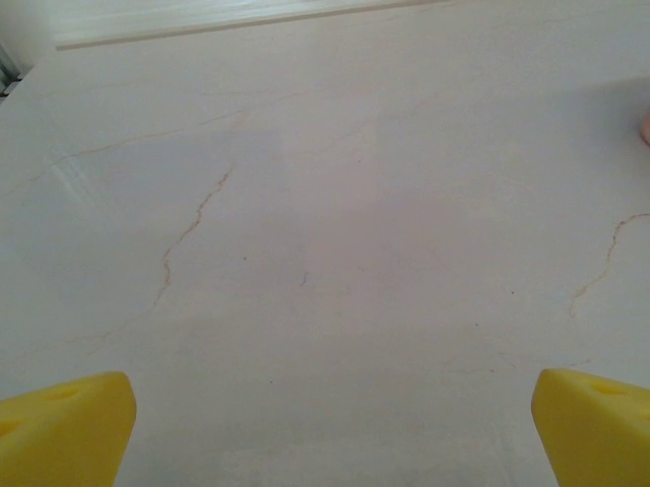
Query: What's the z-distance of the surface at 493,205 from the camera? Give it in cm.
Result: Around 20.4 centimetres.
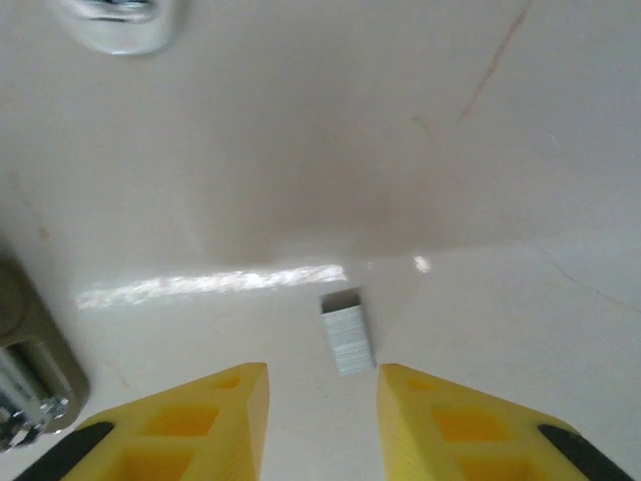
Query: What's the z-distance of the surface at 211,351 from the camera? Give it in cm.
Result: Around 13.1 centimetres.
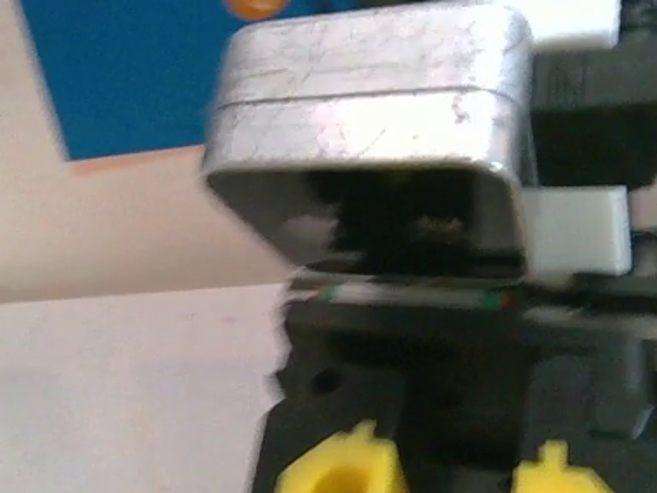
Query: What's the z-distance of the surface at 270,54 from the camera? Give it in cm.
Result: Around 9.3 centimetres.
